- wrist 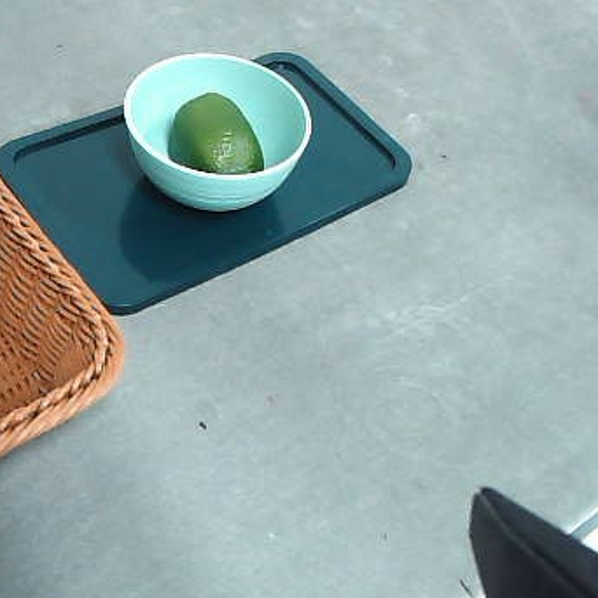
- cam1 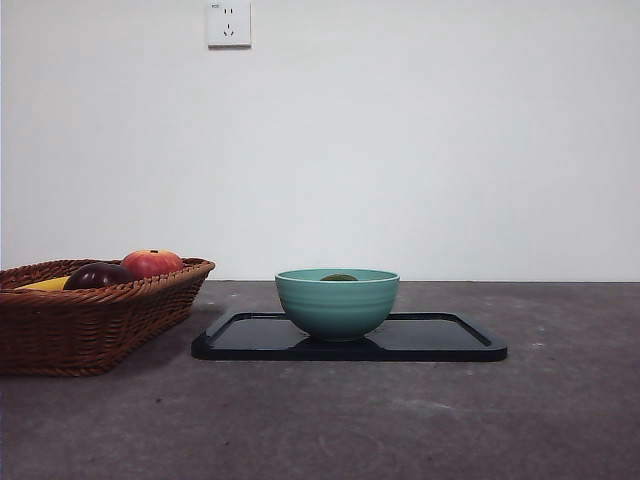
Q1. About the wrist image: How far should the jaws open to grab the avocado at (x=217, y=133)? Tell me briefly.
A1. 0.055 m, roughly.

